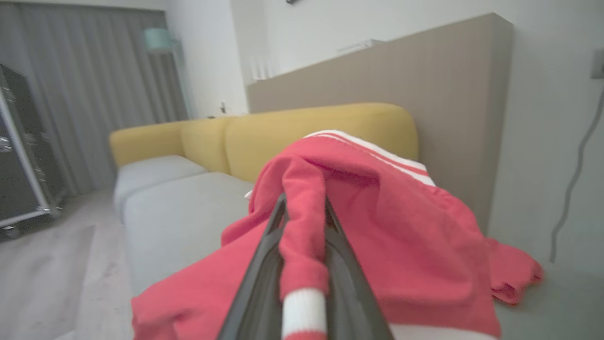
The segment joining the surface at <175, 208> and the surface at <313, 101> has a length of 83cm.
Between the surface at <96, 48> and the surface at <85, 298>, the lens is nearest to the surface at <85, 298>.
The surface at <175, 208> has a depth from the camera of 90cm.
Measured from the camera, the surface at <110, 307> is 92cm away.
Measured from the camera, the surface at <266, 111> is 164cm away.
